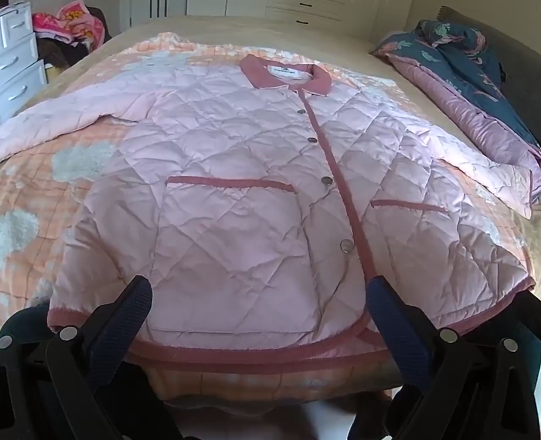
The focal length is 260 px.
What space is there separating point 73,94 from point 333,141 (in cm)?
53.6

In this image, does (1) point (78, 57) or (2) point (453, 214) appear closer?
(2) point (453, 214)

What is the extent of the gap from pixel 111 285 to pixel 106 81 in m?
0.560

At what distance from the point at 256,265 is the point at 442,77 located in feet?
3.738

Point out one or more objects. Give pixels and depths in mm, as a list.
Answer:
- pink quilted jacket (240,174): 303 mm

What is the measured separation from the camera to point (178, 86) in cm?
43.9

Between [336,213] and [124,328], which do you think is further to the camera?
[336,213]

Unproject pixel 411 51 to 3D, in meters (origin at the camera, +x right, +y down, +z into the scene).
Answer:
(0.714, -0.813, 0.954)

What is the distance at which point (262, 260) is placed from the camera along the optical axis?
9.32 inches

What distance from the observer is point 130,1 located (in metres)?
2.031

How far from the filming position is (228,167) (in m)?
0.310

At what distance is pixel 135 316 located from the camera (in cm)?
8.8

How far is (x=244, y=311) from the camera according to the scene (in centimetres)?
20.8

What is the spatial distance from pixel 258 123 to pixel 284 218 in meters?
0.204

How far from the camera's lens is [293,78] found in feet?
1.906

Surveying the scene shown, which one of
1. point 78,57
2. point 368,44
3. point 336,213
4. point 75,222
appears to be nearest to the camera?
point 75,222

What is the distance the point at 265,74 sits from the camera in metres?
0.532

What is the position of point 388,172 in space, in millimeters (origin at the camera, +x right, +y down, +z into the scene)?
(186, -73, 376)
